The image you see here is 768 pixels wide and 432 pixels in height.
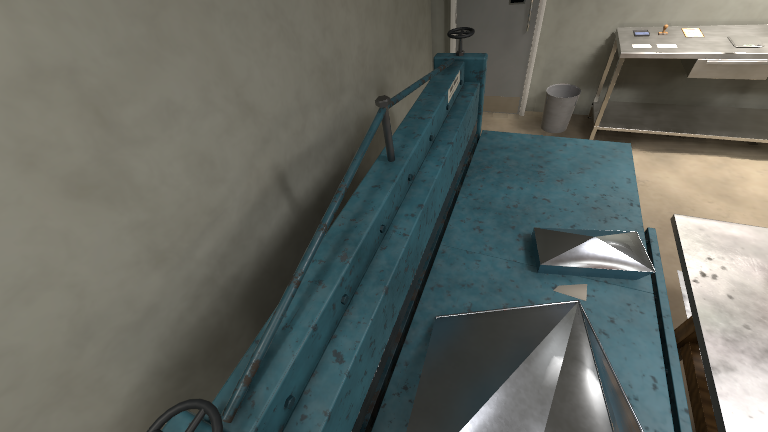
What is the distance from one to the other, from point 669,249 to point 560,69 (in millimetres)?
2122

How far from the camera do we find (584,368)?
1.041m

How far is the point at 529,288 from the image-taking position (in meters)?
1.347

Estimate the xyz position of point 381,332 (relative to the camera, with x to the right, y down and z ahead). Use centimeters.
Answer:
(-0.8, 39.4, 106.2)

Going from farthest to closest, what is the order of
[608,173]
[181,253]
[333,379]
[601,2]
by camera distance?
[601,2] → [608,173] → [181,253] → [333,379]

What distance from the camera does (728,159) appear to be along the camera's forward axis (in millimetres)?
2815

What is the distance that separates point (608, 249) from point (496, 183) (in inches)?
26.63

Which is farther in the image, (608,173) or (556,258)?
(608,173)

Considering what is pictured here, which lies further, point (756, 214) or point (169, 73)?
point (756, 214)

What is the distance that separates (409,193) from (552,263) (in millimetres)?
678

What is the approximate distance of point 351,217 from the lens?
1.098 meters

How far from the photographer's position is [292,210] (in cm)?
192.7

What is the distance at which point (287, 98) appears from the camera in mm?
1703

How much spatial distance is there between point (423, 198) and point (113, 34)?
1.152m

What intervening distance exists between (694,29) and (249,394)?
4.071 metres

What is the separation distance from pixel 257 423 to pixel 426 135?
121.6 cm

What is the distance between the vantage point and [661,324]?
1188mm

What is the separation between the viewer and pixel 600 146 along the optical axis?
6.292 ft

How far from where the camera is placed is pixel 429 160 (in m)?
1.455

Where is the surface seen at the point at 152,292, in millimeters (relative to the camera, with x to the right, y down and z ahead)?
(-908, 300, 1232)

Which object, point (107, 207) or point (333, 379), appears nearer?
point (333, 379)

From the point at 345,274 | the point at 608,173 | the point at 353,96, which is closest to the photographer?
the point at 345,274

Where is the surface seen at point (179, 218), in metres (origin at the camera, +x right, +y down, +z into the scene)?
(-0.830, 0.010, 1.275)
